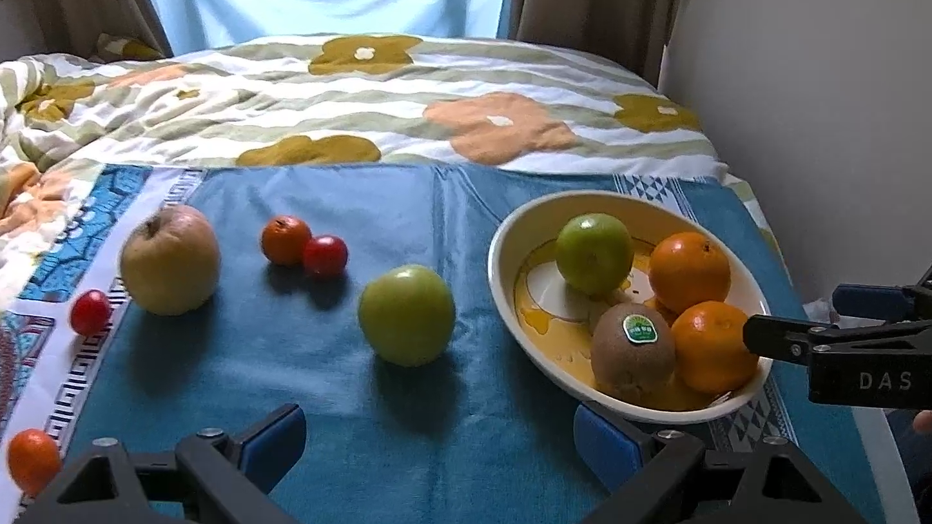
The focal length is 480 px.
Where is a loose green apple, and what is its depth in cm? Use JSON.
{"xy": [407, 315], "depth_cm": 25.0}
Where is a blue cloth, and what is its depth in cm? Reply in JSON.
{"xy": [332, 370], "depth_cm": 27.1}
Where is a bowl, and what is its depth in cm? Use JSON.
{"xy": [506, 273], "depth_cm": 30.3}
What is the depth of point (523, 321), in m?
0.294
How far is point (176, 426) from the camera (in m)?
0.237
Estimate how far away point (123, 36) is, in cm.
124.1
